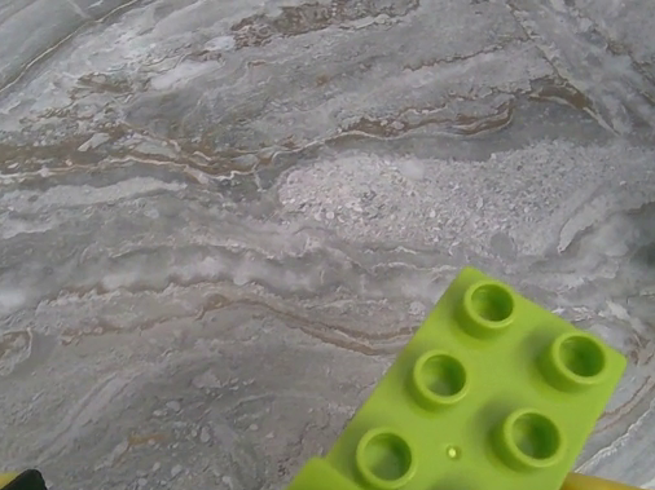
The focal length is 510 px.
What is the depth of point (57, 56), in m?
0.29
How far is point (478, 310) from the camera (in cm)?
9.3
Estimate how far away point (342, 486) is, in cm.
6.2
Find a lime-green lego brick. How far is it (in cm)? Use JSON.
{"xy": [465, 440], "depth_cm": 8.0}
